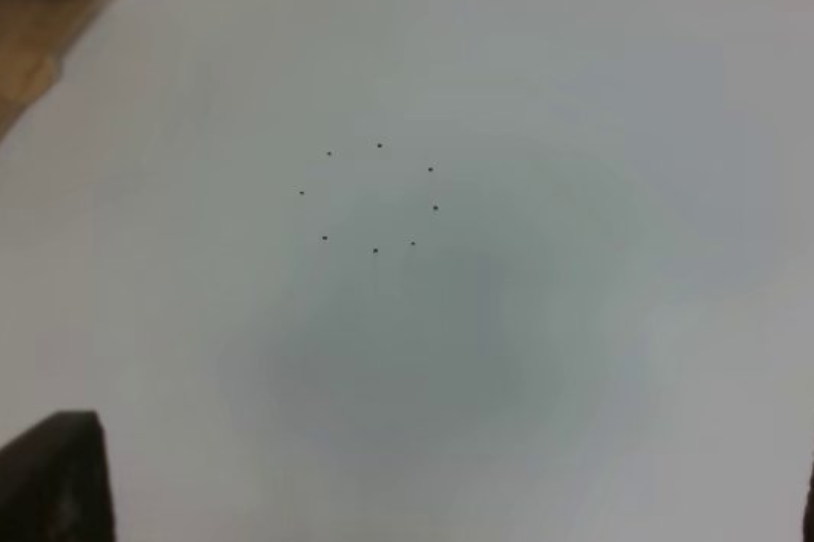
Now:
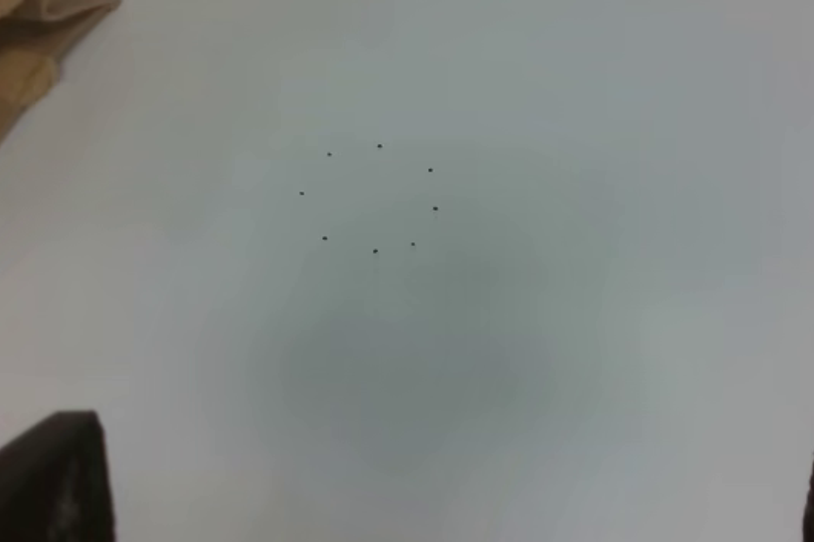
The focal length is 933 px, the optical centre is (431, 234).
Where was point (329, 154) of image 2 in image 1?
[329, 153]
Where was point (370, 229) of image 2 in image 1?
[370, 228]
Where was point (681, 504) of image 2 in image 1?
[681, 505]
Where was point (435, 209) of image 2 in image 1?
[435, 208]
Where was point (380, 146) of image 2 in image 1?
[379, 145]
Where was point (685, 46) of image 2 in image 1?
[686, 46]
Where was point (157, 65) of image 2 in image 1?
[156, 63]
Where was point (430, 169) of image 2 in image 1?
[430, 168]
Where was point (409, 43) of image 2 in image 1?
[409, 42]
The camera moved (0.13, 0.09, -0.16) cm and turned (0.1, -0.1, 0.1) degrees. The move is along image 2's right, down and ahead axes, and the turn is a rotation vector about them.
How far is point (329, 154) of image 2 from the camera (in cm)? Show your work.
Same point in image 1: (329, 153)
Lens distortion: small
With the camera's turn undone = (329, 153) rotated by (-0.1, 0.1, -0.1) degrees = (331, 155)
Parallax in x = 331 - 329 = 2 px, too small to triangulate
Depth ≈ 55.0 cm
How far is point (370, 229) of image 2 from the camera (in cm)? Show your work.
Same point in image 1: (370, 228)
Lens distortion: small
With the camera's turn undone = (370, 228) rotated by (-0.1, 0.1, -0.1) degrees = (372, 230)
Parallax in x = 372 - 370 = 2 px, too small to triangulate
Depth ≈ 51.1 cm
